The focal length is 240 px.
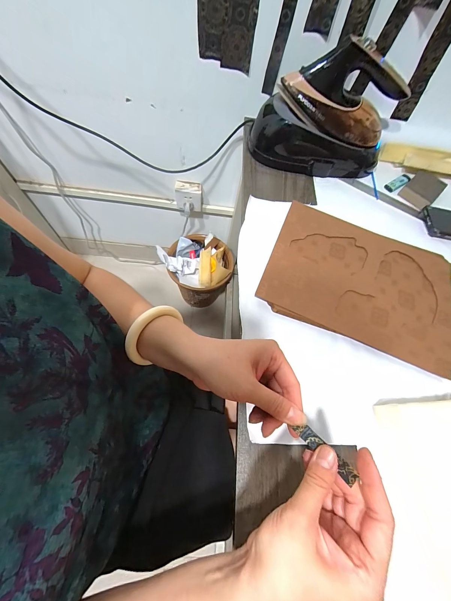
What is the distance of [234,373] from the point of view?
22.5 cm

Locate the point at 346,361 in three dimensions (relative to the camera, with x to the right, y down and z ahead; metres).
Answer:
(0.197, 0.099, 0.395)

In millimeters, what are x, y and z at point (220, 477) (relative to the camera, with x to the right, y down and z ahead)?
(-7, 262, 359)

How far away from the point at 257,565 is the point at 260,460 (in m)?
0.146

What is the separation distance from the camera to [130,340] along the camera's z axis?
0.291m

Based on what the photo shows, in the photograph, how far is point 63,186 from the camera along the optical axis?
83.2 centimetres

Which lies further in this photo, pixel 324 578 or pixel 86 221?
pixel 86 221

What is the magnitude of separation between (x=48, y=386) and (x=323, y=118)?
622mm

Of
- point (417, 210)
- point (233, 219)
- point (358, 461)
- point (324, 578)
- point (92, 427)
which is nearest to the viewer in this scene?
point (324, 578)

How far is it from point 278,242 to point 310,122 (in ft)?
0.896

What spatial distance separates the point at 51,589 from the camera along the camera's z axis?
0.169 m

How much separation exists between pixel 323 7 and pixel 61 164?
776 mm

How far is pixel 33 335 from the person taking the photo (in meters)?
0.192

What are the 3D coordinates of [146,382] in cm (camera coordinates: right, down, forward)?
(-11.5, 11.9, 35.1)

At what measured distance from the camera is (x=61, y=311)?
21.7 cm

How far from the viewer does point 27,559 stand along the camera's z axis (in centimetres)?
16.1

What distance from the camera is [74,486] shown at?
19.9 cm

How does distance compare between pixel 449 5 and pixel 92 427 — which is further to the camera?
pixel 449 5

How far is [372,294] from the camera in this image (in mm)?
430

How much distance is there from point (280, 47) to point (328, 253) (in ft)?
1.411

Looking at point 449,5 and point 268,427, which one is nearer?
point 268,427

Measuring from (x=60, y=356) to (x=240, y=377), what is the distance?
156 mm

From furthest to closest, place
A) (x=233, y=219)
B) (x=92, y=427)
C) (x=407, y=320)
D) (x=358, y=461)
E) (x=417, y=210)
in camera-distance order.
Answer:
(x=233, y=219) > (x=417, y=210) > (x=407, y=320) > (x=92, y=427) > (x=358, y=461)
